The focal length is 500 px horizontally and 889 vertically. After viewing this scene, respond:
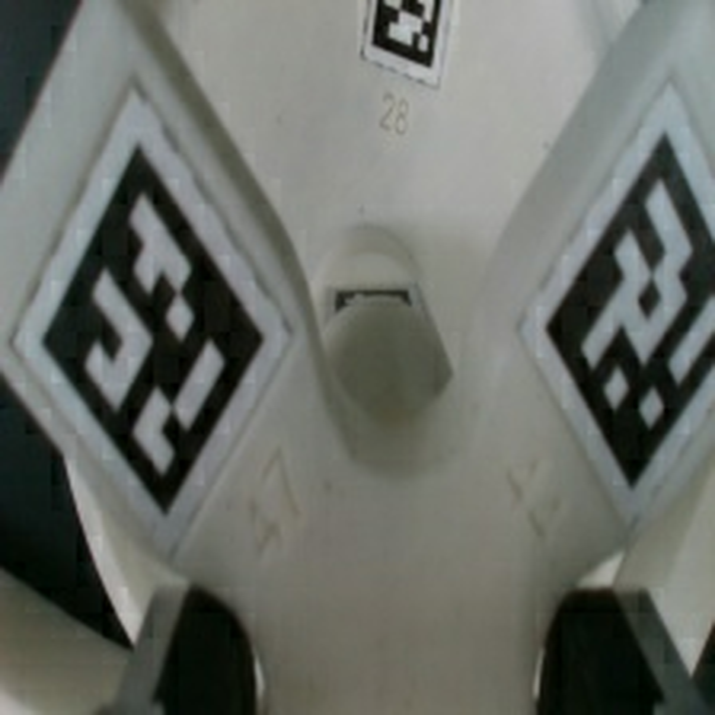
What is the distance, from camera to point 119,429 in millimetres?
63

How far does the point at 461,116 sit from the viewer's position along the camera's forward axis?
15.7 centimetres

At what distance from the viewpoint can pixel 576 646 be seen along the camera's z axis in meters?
0.07

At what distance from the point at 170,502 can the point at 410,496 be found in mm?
31

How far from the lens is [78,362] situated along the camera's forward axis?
0.06 meters

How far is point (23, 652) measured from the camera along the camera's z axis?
179 millimetres

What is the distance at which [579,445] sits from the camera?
0.07 metres

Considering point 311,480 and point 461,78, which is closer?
point 311,480

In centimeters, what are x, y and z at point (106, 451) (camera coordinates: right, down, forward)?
(-3.2, 0.7, 6.3)

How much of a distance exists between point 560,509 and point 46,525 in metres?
0.18

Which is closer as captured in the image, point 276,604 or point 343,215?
point 276,604

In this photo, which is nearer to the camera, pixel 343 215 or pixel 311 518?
pixel 311 518

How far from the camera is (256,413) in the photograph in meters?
0.06

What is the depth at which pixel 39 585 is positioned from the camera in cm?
18.8

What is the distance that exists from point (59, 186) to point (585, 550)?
0.234 ft

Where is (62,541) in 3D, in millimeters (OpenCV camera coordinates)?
(-111, 39, 186)

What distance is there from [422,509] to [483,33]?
0.11 metres

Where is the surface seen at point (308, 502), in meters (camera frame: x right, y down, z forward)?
(-0.007, 0.011, 0.067)

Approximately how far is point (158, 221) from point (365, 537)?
0.114 feet

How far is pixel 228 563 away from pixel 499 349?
40mm

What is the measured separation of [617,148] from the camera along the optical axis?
5.9cm
